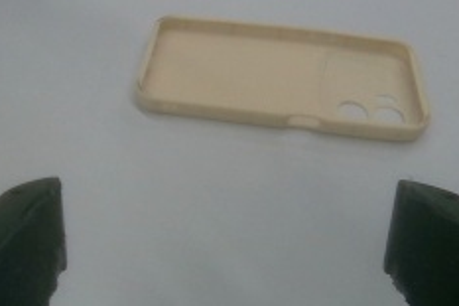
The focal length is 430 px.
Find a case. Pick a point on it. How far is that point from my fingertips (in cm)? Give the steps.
Where the fingertips would meet: pixel (220, 196), depth ≈ 11.2 cm
Case: pixel (282, 79), depth ≈ 26.1 cm
Ahead = object depth - fingertip depth = 26.1 - 11.2 = 14.9 cm
Right of the fingertips ≈ 5.0 cm
Down from the fingertips ≈ -6.2 cm
Distance = √(ahead² + right² + down²) = √(14.9² + 5.0² + (-6.2)²) = 16.9 cm
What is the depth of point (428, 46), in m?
0.280
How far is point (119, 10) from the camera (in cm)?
30.3
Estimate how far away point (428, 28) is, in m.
0.291
